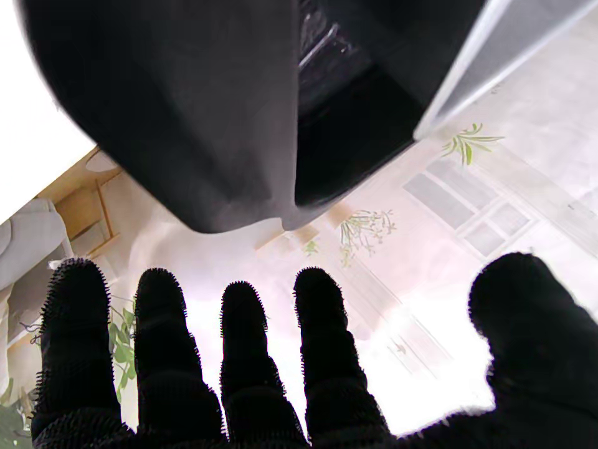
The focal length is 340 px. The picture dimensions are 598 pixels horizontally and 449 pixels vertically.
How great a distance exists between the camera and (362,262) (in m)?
0.496

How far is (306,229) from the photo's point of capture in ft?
1.777

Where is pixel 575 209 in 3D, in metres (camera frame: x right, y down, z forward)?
(0.367, -0.020, 0.495)

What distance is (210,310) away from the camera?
0.493 metres

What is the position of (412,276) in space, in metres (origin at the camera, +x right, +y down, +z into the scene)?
(0.150, 0.070, 0.478)

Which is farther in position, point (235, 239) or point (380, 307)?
point (235, 239)

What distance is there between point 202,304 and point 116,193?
0.884 feet

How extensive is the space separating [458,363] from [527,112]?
1.282 ft

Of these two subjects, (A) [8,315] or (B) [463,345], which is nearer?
(B) [463,345]

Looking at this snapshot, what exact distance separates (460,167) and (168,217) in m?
0.465

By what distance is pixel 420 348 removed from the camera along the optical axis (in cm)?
44.5

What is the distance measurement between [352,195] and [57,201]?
0.530 metres

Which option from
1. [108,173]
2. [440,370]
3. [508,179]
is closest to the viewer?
[440,370]

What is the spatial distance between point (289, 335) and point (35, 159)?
0.366 m

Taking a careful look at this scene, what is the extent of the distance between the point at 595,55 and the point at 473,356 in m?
0.517

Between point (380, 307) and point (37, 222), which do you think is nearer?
point (380, 307)

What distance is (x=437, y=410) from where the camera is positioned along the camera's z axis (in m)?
0.422

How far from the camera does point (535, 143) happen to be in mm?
535

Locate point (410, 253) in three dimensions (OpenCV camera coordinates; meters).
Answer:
(0.152, 0.040, 0.491)

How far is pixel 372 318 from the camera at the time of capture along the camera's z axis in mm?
463

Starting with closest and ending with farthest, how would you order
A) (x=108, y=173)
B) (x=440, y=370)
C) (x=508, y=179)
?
(x=440, y=370) → (x=508, y=179) → (x=108, y=173)

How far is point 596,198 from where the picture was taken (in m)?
0.498

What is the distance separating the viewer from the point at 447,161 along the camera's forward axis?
53.9cm
